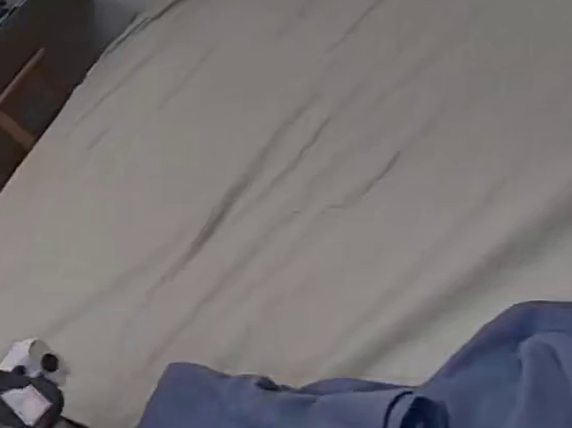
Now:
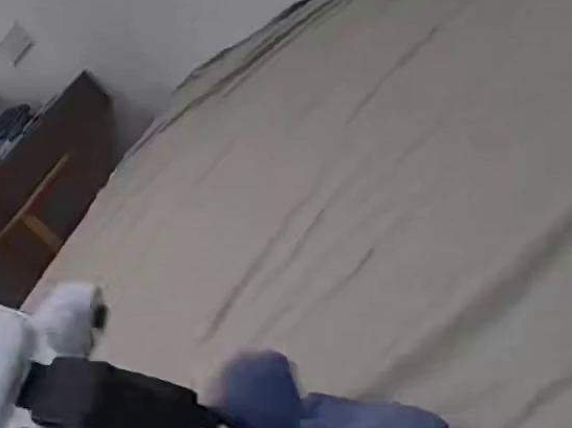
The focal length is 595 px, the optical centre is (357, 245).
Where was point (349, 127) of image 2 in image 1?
[358, 27]
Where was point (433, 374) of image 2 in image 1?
[470, 306]
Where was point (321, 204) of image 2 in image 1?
[326, 107]
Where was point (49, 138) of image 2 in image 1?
[23, 34]
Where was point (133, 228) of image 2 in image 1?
[109, 128]
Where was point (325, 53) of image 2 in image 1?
out of view
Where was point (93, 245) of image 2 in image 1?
[65, 146]
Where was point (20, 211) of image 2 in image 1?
out of view
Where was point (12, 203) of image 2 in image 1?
out of view
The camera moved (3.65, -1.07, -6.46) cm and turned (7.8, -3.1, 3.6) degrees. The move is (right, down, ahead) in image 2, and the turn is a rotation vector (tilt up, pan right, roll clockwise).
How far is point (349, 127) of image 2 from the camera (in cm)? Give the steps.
Match in image 1: (358, 27)
Lens distortion: too large to triangulate
Estimated depth ≈ 76.7 cm
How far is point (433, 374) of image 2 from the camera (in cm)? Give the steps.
Match in image 1: (470, 306)
Lens distortion: small
Without the rotation = (470, 306) rotated by (-7.8, 3.1, -3.6) degrees = (513, 382)
Shift in x = 513 − 433 = 80 px
Pixels from centre = 513 − 357 = 156 px
Depth = (focal length × move right − pixels from centre × move ahead) ÷ shift = (595 × 3.65 − 156 × (-6.46)) ÷ 80 = (2171.75 − (-1007.76)) ÷ 80 = 3179.51 ÷ 80 = 39.7 cm
